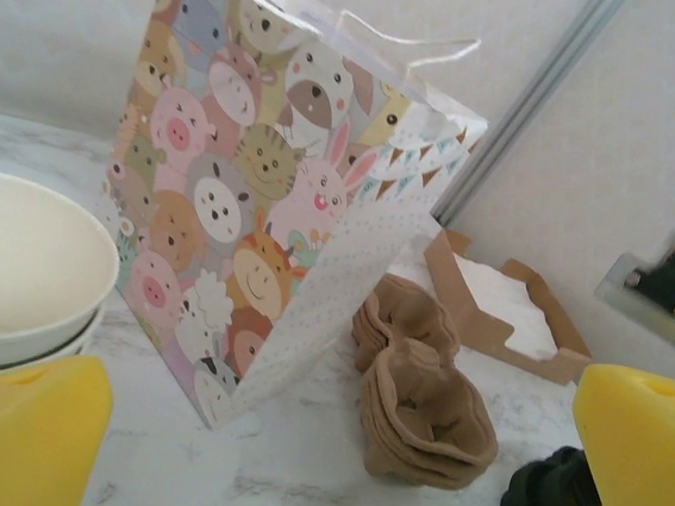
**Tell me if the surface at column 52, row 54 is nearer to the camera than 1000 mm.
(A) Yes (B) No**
A

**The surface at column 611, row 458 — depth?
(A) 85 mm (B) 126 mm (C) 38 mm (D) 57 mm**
A

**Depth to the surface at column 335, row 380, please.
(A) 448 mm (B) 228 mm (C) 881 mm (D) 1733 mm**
A

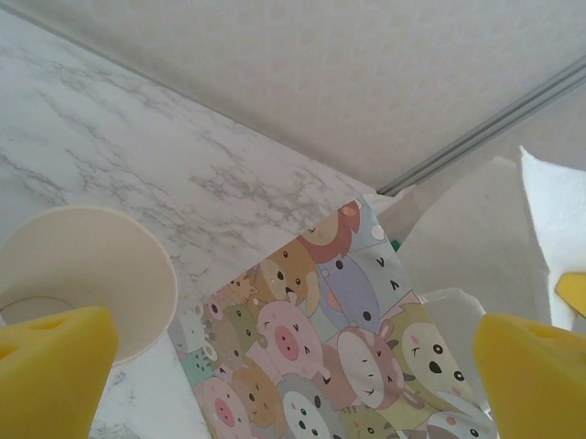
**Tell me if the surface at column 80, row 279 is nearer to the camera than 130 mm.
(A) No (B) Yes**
A

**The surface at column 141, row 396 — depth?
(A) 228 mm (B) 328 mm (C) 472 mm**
B

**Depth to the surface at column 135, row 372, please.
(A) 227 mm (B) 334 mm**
B

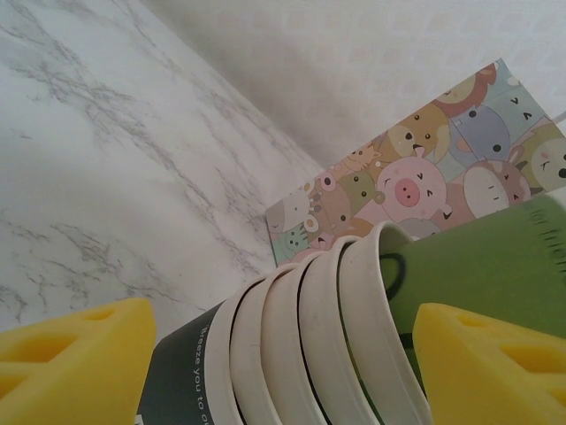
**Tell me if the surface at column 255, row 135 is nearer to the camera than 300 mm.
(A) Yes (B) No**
B

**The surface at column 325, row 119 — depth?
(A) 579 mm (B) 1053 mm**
A

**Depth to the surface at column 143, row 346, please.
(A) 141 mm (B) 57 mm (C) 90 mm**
C

